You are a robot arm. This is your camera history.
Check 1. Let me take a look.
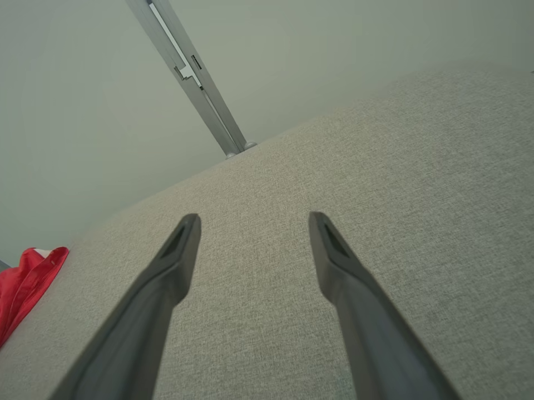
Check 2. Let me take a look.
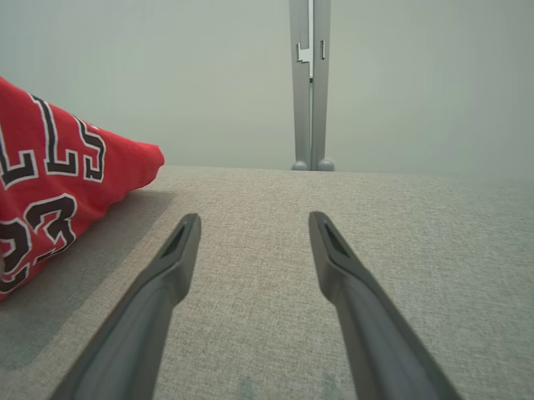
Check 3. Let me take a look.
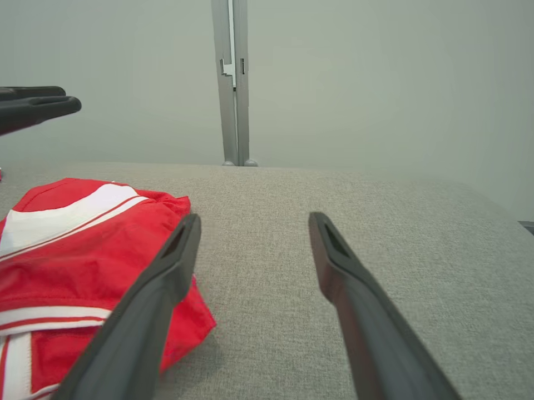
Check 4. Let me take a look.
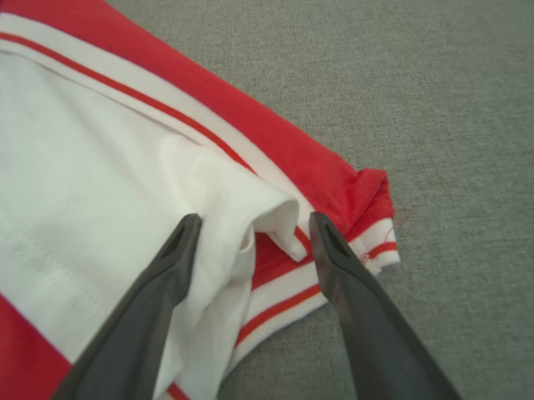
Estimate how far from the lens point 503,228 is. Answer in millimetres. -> As far as I can tell, point 503,228 is 117 millimetres from the camera.
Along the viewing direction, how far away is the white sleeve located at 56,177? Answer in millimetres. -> The camera's distance to the white sleeve located at 56,177 comes out to 125 millimetres.
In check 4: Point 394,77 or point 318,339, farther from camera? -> Seen from the camera, of point 394,77 and point 318,339 the further one is point 394,77.
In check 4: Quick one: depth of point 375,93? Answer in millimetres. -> As far as I can tell, point 375,93 is 148 millimetres from the camera.
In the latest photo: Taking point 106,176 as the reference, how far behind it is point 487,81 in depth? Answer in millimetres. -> The range offset of point 487,81 beyond point 106,176 is 26 millimetres.
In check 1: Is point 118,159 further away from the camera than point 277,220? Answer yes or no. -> Yes.
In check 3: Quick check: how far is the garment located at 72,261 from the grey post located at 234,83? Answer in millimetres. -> The vector from the garment located at 72,261 to the grey post located at 234,83 has a length of 547 millimetres.
